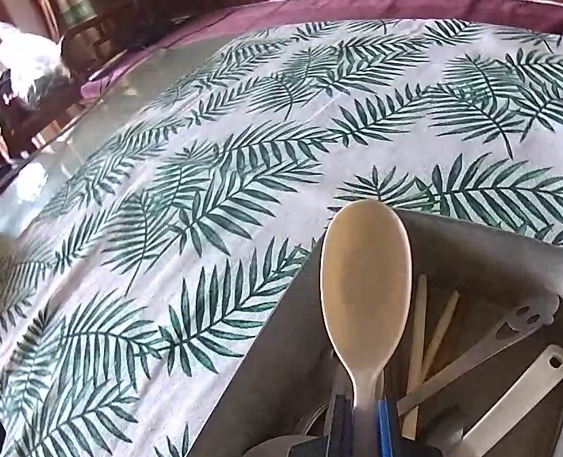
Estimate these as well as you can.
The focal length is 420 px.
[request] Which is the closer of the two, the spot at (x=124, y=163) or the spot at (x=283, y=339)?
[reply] the spot at (x=283, y=339)
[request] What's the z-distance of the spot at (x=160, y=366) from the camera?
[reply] roughly 23.7cm
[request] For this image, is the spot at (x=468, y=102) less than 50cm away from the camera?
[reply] yes
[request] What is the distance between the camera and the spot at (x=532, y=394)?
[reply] roughly 13.2cm
